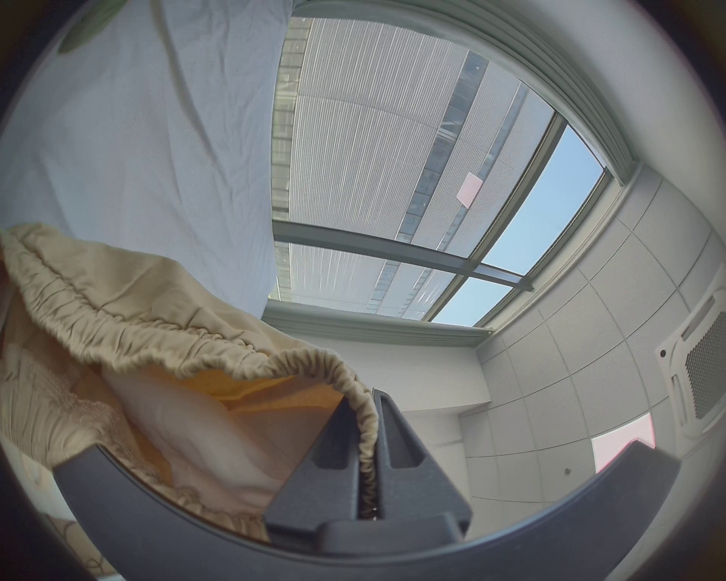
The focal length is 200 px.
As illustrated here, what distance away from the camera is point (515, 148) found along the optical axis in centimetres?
89.8

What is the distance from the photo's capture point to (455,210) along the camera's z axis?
4.267ft

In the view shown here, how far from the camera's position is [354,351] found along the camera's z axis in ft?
7.00

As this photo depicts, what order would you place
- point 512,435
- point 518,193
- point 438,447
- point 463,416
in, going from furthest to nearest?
point 463,416, point 438,447, point 512,435, point 518,193

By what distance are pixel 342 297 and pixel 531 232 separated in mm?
1892

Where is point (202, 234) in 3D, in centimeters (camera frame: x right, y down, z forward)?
(-49.5, -17.5, 49.6)

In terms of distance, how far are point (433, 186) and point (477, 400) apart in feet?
8.08

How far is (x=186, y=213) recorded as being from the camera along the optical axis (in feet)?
1.30

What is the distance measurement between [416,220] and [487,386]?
7.691 ft

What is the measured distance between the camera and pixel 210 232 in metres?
0.54

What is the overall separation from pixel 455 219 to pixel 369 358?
64.36 inches

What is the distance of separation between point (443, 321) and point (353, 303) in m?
1.20

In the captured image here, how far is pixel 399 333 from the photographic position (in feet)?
7.00

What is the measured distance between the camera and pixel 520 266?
172.1 centimetres

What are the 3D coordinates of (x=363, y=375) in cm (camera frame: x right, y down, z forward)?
(1.6, 88.5, 197.2)

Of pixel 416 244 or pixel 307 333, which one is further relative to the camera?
pixel 307 333

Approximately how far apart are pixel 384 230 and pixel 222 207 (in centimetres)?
111.2

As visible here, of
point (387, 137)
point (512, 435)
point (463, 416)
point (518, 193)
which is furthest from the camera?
point (463, 416)

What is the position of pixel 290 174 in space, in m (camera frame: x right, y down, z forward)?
(-0.453, -0.739, 1.090)

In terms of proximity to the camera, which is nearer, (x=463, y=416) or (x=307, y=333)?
(x=307, y=333)

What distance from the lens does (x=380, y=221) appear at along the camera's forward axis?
54.75 inches

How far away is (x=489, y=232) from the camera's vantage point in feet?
4.62
